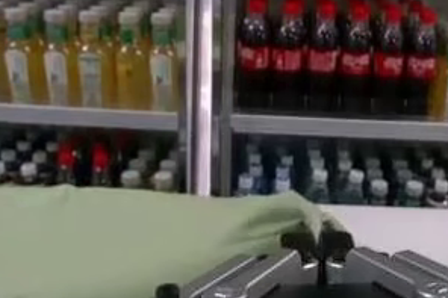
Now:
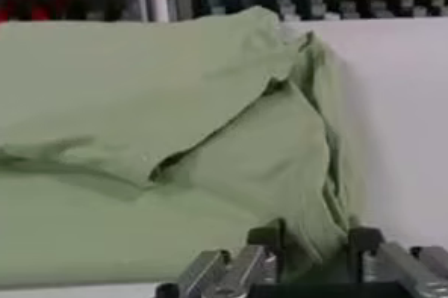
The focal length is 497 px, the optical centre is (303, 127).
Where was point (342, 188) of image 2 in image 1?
out of view
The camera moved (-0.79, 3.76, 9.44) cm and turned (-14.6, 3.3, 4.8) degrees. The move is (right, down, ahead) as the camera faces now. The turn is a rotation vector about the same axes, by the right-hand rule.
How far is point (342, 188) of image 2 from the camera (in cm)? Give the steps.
In image 1: out of view, so can't triangulate
Depth ≈ 25.4 cm
